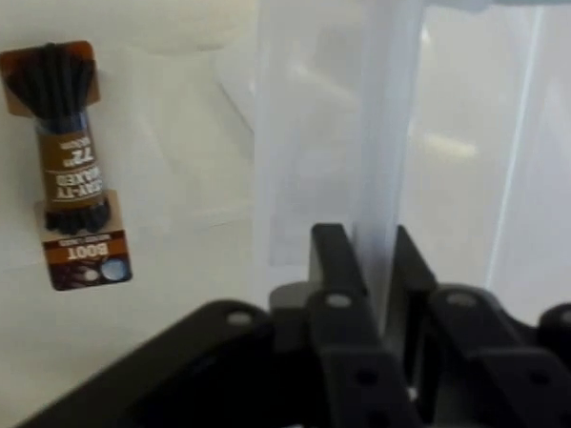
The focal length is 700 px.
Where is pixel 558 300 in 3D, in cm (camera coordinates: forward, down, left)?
(54.7, 6.5, -20.4)

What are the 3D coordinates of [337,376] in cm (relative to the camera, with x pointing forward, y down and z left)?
(9.9, 2.3, -0.7)

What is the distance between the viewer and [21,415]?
45.1 centimetres

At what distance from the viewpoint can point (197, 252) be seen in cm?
42.7

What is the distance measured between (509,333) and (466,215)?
367 mm

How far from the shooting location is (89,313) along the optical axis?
426mm

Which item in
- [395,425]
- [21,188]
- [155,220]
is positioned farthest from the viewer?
[155,220]

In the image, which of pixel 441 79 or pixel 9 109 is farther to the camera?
pixel 441 79

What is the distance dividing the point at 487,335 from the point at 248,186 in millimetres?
302

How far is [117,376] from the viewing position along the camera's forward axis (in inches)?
4.07

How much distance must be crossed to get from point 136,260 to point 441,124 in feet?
0.669

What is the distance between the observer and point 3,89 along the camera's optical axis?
0.344 meters

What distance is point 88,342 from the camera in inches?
17.21

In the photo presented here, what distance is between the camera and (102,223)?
1.239ft

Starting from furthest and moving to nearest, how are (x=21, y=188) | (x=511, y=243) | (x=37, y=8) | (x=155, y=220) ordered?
1. (x=511, y=243)
2. (x=155, y=220)
3. (x=21, y=188)
4. (x=37, y=8)

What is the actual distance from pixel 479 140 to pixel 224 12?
18.7 centimetres

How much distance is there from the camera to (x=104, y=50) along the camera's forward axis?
35.1cm

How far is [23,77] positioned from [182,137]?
0.093 metres

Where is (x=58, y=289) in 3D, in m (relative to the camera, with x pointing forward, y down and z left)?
(0.411, 0.045, 0.136)

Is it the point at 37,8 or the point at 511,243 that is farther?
the point at 511,243

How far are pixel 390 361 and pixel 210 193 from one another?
1.030 ft

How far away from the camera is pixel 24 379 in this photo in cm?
43.7

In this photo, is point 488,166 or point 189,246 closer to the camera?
point 189,246
